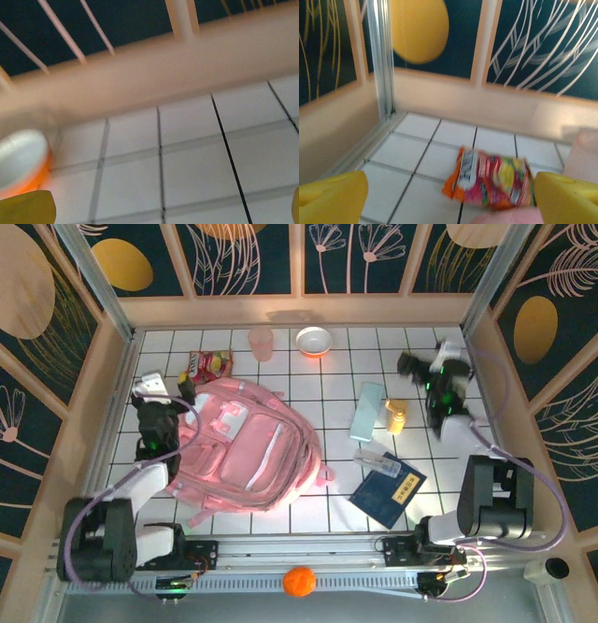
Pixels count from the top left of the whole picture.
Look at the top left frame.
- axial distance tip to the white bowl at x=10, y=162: 25.5 centimetres
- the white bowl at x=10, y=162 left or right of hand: left
